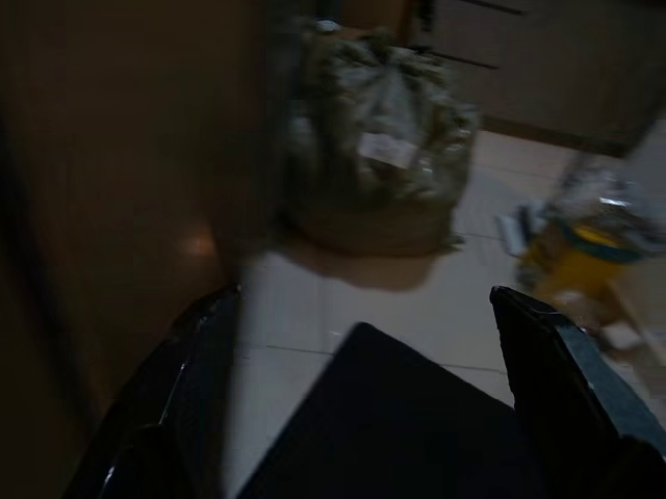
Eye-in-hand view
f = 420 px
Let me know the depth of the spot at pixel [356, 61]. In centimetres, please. Maybe 101.9 centimetres.
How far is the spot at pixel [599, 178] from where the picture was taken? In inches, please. I'd say 42.6 inches.
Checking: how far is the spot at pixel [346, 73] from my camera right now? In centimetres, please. The camera is 97.8 centimetres from the spot at pixel [346, 73].
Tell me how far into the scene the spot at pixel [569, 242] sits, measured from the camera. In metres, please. The camera is 1.084 metres from the spot at pixel [569, 242].
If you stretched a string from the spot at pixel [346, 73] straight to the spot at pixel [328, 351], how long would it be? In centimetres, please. They're about 65.7 centimetres apart.
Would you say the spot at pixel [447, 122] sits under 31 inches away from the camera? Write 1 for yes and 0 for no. 0
